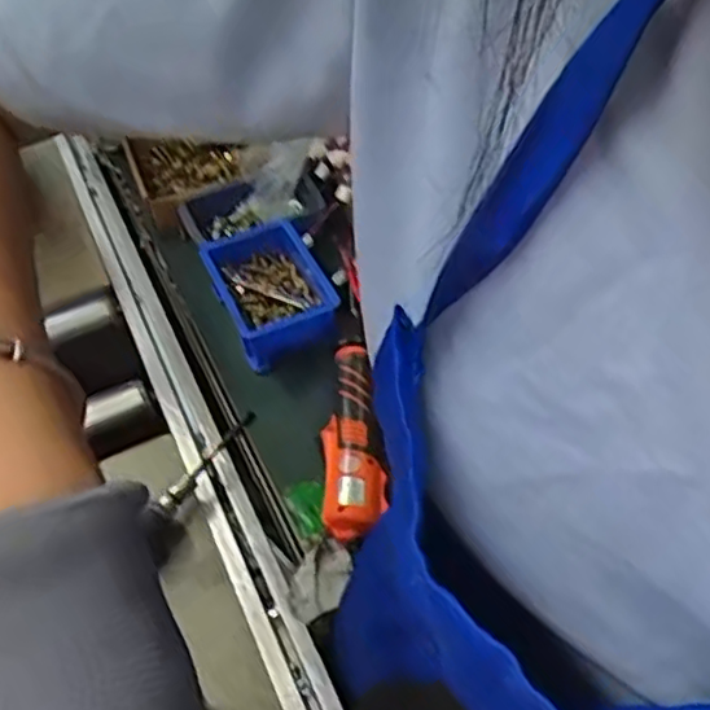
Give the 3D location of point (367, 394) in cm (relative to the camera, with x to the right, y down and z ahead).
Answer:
(1.1, 3.4, 69.2)

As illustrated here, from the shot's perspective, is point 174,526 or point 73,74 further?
point 174,526

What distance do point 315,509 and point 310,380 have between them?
0.131 m

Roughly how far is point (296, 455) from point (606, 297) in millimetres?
558

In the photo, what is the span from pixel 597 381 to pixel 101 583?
13.9 centimetres

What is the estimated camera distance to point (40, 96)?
253mm

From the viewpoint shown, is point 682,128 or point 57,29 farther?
point 57,29

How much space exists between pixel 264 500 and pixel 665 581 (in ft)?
1.754

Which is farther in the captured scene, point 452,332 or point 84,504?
point 452,332

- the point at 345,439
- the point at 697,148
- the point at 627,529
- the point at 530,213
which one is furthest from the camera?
the point at 345,439

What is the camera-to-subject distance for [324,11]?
226mm

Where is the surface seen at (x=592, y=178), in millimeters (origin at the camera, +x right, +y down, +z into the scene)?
(56, -42, 187)

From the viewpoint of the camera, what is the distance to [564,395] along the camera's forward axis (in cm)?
22.6

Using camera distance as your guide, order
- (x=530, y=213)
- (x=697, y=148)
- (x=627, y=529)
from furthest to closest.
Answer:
(x=627, y=529) > (x=530, y=213) > (x=697, y=148)

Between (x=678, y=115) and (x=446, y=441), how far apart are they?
0.124 m

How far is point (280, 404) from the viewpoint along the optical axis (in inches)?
28.61

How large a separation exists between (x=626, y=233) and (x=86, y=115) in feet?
0.585

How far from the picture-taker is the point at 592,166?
18.6 centimetres

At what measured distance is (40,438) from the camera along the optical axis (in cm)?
21.5

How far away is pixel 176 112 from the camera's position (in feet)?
0.848

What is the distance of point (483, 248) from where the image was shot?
21.5 centimetres

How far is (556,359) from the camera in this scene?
0.223 m

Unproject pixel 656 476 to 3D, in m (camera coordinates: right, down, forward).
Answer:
(0.081, 0.033, 0.213)
